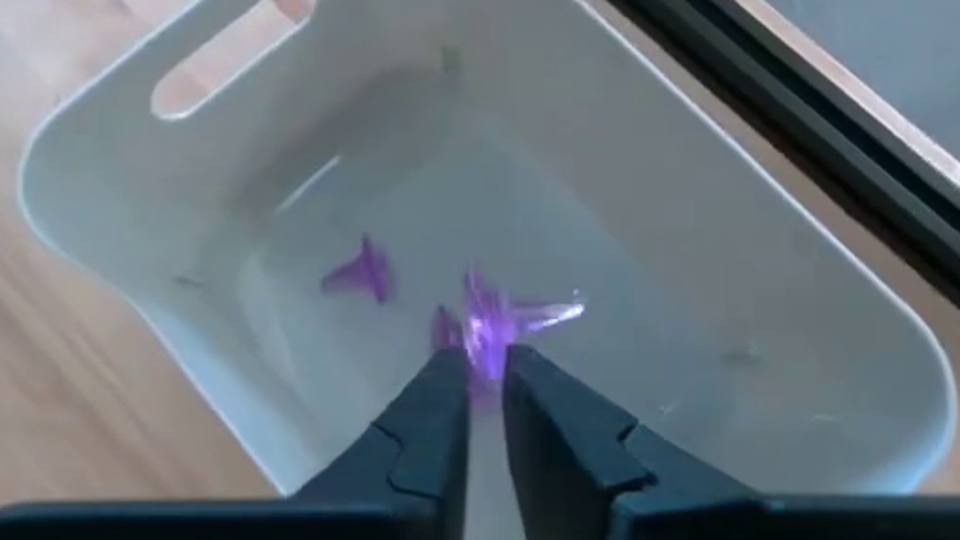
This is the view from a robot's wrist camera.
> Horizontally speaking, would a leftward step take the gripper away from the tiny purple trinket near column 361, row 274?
No.
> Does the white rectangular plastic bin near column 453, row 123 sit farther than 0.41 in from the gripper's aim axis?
Yes.
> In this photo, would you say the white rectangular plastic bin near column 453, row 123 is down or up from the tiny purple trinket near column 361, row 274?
Up.
